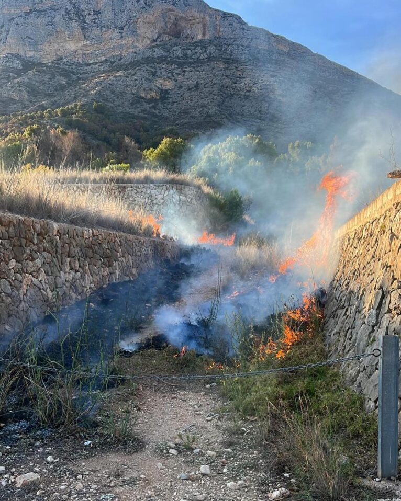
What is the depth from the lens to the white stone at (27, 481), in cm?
281.8
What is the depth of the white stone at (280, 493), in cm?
278.9
